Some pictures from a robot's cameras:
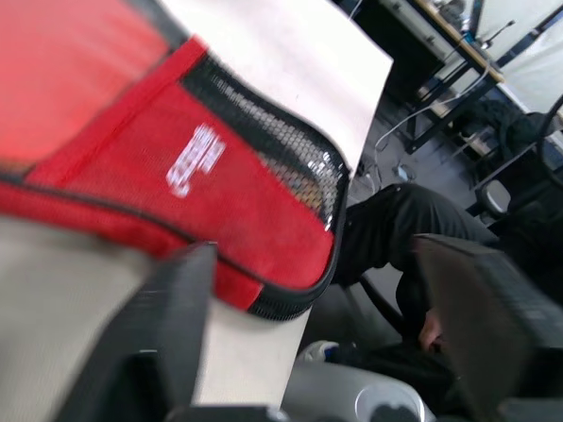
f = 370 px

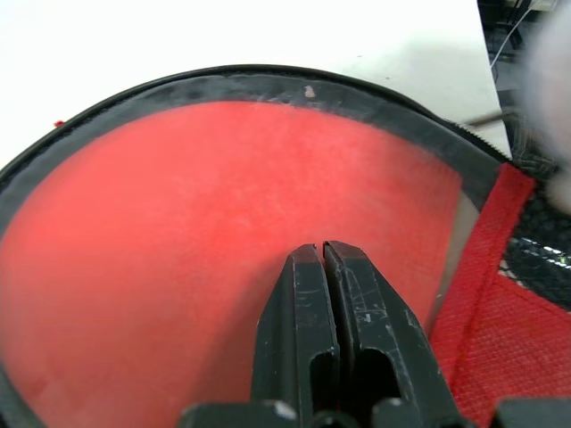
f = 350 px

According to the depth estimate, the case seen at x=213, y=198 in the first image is 6 inches from the camera.
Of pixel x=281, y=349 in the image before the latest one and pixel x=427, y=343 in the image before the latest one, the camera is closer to pixel x=281, y=349 in the image before the latest one.
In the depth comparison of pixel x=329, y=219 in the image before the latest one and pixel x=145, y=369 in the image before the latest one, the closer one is pixel x=145, y=369 in the image before the latest one.
